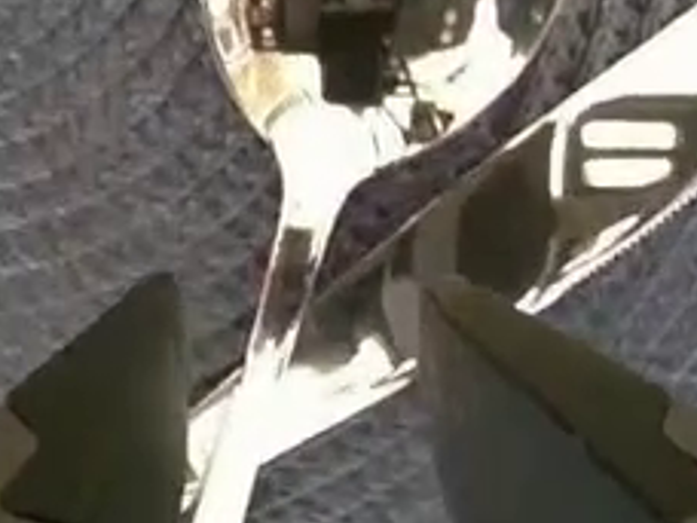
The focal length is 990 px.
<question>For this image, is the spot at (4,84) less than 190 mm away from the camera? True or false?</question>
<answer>True</answer>
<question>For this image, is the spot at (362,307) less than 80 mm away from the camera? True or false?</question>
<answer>False</answer>
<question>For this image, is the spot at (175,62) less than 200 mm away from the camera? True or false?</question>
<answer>True</answer>
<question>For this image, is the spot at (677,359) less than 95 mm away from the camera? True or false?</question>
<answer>False</answer>
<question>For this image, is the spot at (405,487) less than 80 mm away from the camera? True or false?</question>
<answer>False</answer>
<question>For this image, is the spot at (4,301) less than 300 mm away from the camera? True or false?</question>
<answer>True</answer>
